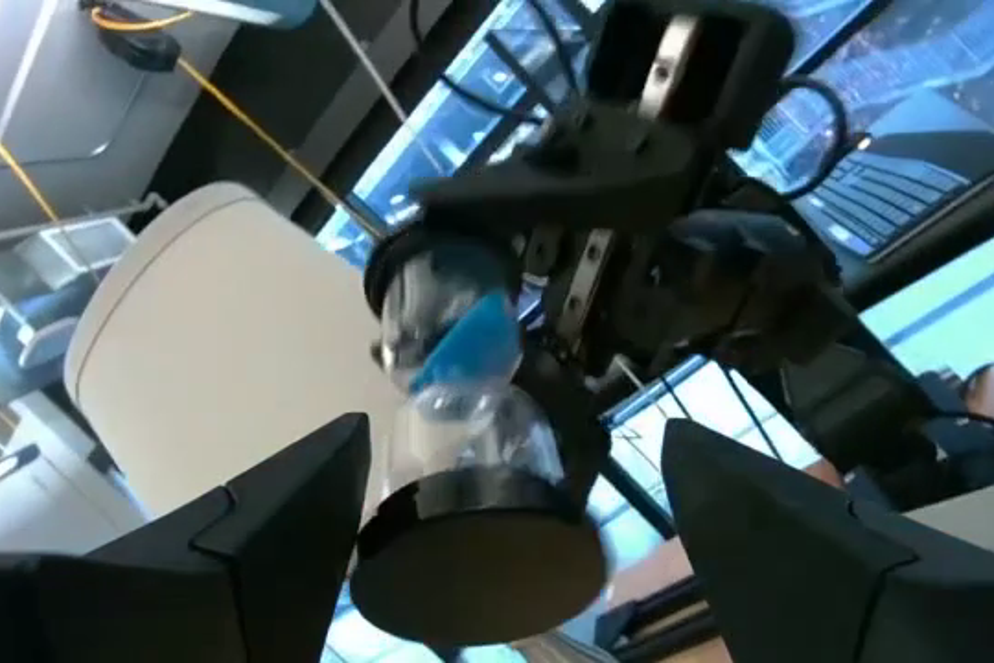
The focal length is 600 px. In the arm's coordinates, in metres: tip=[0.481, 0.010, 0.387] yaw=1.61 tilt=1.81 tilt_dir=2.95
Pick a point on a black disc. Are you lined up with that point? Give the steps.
Black disc: at (479, 571)
Spot straight below the gripper: (513, 441)
Gap right in the picture ≈ -0.017 m
Gap up in the picture ≈ -0.016 m
Picture right, in the arm's axes = (cos(yaw), sin(yaw)) = (cos(1.61), sin(1.61)) = (-0.039, 0.999)
Picture up, in the arm's axes = (-sin(yaw), cos(yaw)) = (-0.999, -0.039)
Move = gap right × picture right + gap up × picture up = -0.017 × (-0.039, 0.999) + (-0.016) × (-0.999, -0.039) = (0.017, -0.016) m
Target = tip + move = (0.481, 0.010) + (0.017, -0.016) = (0.498, -0.006) m
Length of the move = √(0.017² + (-0.016)²) = 0.023 m
Lined up (within 0.02 m)? 0.023 ≥ 0.02, so no
